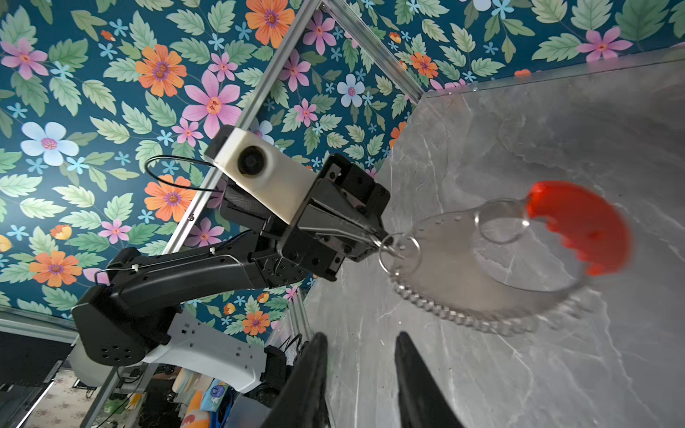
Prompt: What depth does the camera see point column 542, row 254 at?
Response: about 31.3 cm

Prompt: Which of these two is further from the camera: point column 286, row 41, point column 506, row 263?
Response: point column 286, row 41

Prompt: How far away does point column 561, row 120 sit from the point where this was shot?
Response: about 36.9 cm

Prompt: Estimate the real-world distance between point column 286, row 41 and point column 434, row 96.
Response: about 43.0 cm

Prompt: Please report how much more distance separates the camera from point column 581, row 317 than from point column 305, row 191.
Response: about 5.3 cm

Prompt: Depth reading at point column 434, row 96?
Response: about 70.8 cm

